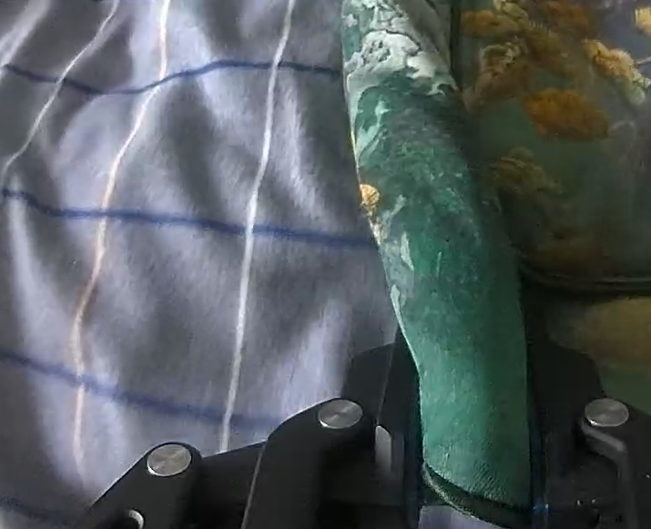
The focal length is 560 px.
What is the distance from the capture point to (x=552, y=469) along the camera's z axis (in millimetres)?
70

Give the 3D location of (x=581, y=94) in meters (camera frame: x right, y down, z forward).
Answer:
(0.061, -0.041, 0.122)

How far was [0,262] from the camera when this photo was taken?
0.169 metres

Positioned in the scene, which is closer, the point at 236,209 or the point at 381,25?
the point at 381,25

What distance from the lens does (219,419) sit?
13.7cm

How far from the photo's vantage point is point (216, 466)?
0.264 ft

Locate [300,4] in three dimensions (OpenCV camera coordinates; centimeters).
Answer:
(-1.1, -8.5, 17.4)

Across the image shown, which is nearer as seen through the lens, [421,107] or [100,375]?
[421,107]

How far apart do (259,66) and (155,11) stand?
62mm

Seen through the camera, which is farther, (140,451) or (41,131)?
(41,131)

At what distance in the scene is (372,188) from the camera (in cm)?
11.0

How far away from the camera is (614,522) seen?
62 mm

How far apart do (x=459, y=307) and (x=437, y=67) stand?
6.2 centimetres

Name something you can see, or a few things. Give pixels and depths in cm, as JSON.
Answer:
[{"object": "bed", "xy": [61, 153], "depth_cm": 18.7}]

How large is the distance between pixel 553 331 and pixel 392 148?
0.052m

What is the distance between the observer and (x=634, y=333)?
10.8 centimetres

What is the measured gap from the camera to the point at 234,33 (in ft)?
0.590

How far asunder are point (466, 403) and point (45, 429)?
0.420ft
